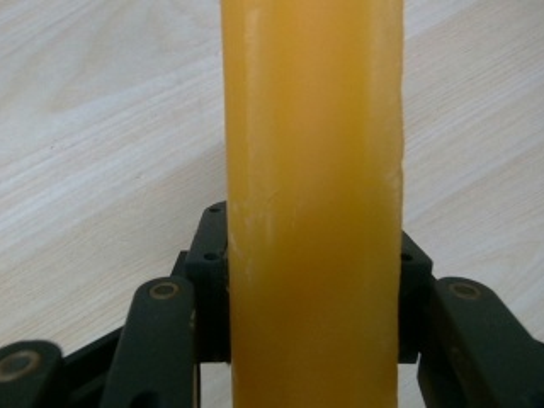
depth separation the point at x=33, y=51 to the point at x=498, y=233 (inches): 1.4
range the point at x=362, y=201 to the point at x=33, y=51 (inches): 7.3
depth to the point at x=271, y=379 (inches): 2.7
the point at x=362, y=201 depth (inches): 2.5
